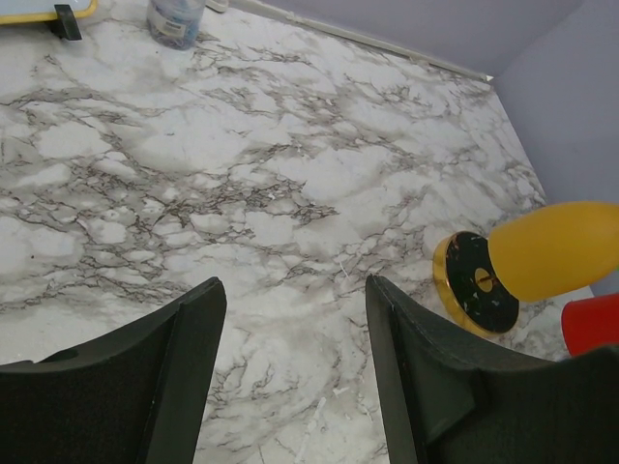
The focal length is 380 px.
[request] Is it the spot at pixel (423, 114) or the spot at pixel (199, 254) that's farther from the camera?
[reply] The spot at pixel (423, 114).
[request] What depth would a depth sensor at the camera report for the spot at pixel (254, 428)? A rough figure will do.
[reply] 330 millimeters.
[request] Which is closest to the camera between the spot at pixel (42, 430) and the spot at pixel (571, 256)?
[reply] The spot at pixel (42, 430).
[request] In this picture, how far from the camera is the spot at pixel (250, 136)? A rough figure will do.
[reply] 457 millimeters.
